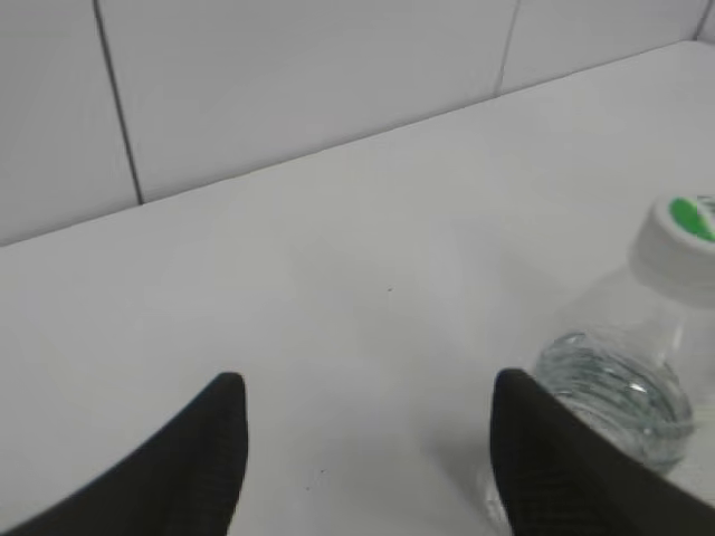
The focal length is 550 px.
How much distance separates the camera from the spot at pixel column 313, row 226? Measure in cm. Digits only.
44.8
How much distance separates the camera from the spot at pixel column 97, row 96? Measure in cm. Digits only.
38.7
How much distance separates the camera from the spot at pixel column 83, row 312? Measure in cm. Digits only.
37.1
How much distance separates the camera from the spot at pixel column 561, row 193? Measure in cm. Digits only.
50.3
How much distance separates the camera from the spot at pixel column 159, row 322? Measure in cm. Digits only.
36.7
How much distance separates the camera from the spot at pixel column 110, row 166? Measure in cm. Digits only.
42.3
